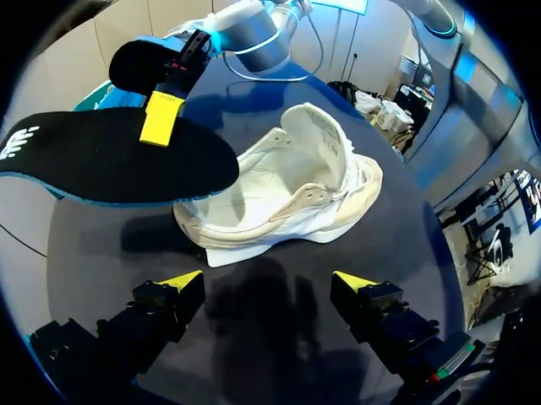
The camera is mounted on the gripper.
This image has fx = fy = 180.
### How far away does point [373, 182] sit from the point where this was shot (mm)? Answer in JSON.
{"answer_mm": 210}

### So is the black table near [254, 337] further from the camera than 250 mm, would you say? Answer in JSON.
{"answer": false}

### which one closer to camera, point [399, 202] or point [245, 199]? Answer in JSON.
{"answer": "point [245, 199]"}

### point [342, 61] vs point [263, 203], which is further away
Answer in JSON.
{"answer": "point [342, 61]"}

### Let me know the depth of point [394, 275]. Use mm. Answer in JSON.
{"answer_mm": 211}

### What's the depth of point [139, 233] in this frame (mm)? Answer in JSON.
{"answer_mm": 228}

